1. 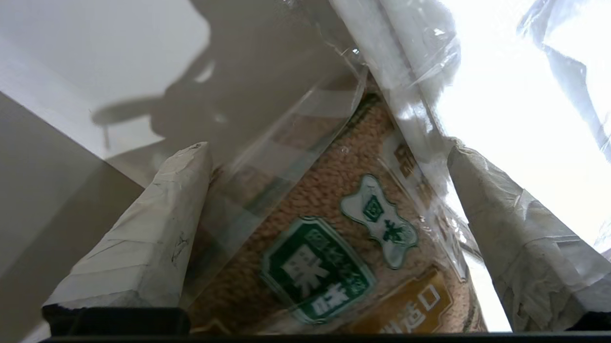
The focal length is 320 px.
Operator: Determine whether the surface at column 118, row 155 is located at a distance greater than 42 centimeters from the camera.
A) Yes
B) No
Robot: B
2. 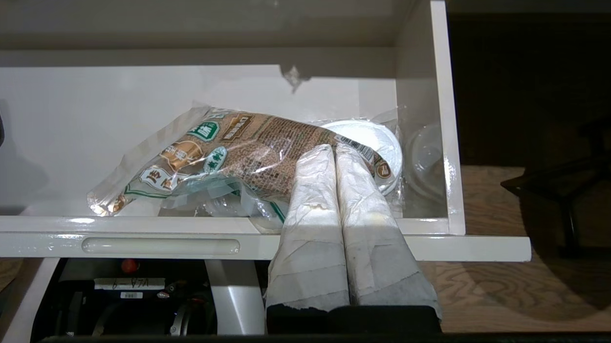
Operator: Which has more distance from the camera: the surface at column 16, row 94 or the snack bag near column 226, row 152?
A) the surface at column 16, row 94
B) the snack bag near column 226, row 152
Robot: A
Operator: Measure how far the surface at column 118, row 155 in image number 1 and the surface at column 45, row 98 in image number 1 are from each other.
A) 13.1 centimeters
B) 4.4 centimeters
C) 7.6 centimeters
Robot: B
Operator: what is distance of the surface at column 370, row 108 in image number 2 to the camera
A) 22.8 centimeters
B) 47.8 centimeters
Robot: B
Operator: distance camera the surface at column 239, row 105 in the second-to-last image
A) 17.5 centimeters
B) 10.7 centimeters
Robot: A
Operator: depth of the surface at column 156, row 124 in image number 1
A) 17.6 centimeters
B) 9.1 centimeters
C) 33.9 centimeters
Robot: A
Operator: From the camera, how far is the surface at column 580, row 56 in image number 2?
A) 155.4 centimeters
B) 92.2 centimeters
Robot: B
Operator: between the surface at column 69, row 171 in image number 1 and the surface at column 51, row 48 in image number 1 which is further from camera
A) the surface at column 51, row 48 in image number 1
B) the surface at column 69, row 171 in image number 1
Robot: B
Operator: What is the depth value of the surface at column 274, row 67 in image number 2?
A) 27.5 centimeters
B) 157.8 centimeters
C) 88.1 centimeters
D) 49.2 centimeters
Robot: D
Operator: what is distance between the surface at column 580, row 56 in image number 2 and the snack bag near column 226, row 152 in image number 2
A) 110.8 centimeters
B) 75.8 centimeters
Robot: A
